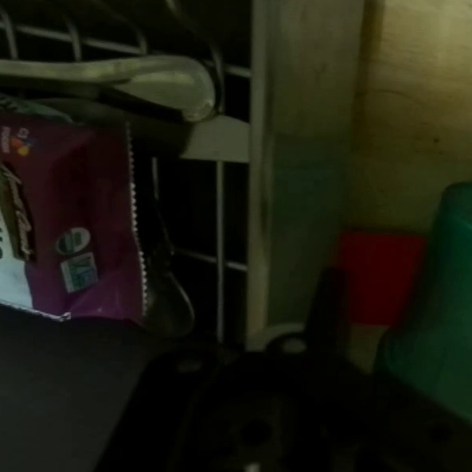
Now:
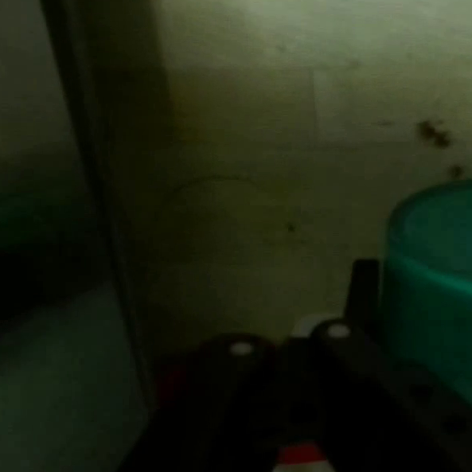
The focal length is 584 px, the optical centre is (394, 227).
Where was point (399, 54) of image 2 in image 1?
out of view
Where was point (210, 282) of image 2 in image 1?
[359, 171]
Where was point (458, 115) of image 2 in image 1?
out of view
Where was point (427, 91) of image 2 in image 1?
out of view
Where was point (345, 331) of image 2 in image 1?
on the gripper
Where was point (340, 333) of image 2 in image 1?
on the gripper
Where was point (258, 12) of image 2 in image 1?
out of view
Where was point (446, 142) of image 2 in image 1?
out of view
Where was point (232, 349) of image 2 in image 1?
on the gripper
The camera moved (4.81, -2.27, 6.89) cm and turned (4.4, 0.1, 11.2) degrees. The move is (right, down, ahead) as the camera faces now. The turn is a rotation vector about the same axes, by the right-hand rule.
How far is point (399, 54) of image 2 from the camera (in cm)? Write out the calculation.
Match in image 1: out of view, so can't triangulate
Estimated depth ~ 17.1 cm
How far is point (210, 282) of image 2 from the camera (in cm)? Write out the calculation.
Match in image 1: (359, 171)
Lens distortion: small
With the camera's turn undone = (359, 171) rotated by (-4.4, -0.1, -11.2) degrees = (352, 224)
Disparity in x = 352 - 210 = 142 px
Pixels from centre = 352 - 394 = -42 px
Depth = (focal length * move right - pixels from centre * move ahead) / disparity = (584 * 4.81 - (-42) * 6.89) / 142 = (2809.04 - (-289.38)) / 142 = 3098.42 / 142 = 21.8 cm
